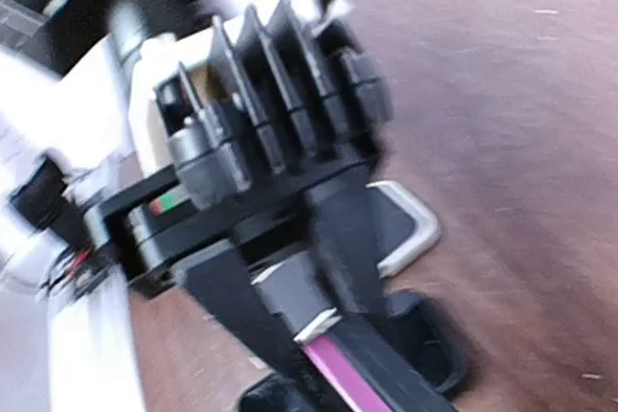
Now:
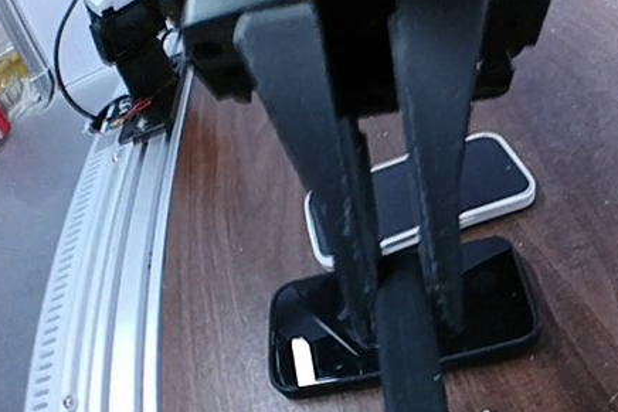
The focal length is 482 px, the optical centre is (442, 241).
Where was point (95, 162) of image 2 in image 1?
[58, 325]
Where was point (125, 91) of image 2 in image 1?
[61, 247]
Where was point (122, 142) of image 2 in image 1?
[76, 297]
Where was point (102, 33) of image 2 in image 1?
[21, 208]
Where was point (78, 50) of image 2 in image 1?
[9, 219]
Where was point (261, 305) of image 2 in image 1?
out of view
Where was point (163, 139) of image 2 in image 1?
[107, 284]
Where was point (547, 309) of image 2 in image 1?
[473, 339]
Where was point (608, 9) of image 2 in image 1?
out of view
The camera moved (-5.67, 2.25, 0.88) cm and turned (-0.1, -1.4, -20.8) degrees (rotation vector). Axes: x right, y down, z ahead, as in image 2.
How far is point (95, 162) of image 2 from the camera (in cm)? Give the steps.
Match in image 1: (58, 325)
Lens distortion: too large to triangulate
Depth by eye ≈ 42.7 cm
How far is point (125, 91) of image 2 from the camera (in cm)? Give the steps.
Match in image 1: (61, 247)
Lens distortion: too large to triangulate
Depth by eye ≈ 52.9 cm
